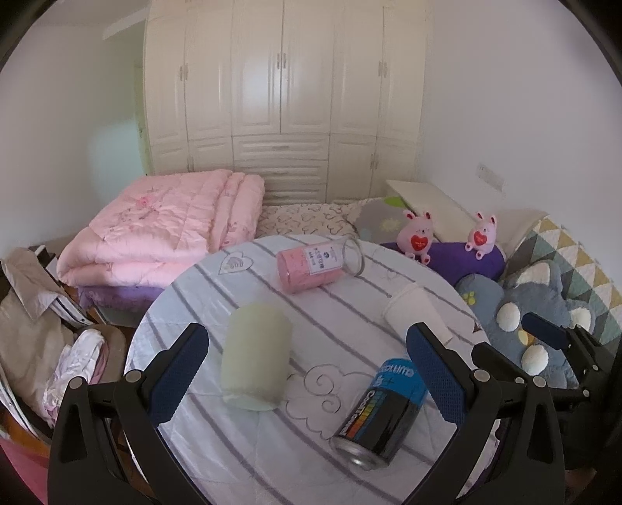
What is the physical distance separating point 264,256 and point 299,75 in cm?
168.5

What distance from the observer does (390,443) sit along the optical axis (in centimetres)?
14.8

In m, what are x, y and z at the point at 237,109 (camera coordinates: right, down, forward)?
(-0.532, -1.136, 1.555)

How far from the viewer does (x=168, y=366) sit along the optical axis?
70mm

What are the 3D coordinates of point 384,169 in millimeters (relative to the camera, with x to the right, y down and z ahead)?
(671, -746, 1895)

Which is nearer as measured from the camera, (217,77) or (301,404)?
(301,404)

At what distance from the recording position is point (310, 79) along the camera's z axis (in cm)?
145.3

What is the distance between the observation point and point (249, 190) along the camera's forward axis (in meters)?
1.303

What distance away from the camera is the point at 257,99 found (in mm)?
1522

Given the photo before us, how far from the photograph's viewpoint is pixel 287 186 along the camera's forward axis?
6.376 ft

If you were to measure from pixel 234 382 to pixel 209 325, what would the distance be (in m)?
0.135

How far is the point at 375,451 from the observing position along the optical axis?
141 mm

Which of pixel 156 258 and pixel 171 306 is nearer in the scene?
pixel 171 306

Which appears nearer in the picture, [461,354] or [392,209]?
[461,354]

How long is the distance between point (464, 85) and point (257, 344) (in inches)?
70.07

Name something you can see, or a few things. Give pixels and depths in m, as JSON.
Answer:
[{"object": "table", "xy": [241, 447], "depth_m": 0.179}, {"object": "pale green cup", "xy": [254, 363], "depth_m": 0.210}]

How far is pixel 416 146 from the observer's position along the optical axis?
177.1 centimetres

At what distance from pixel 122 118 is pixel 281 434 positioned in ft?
11.835
